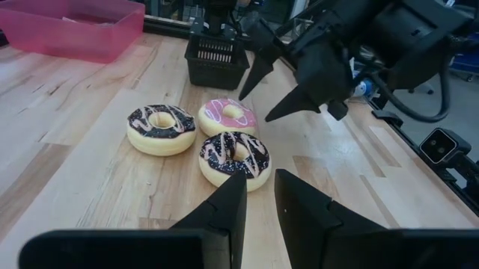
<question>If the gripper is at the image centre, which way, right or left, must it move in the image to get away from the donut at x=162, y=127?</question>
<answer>Right</answer>
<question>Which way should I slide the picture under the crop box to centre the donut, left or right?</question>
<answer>Right</answer>
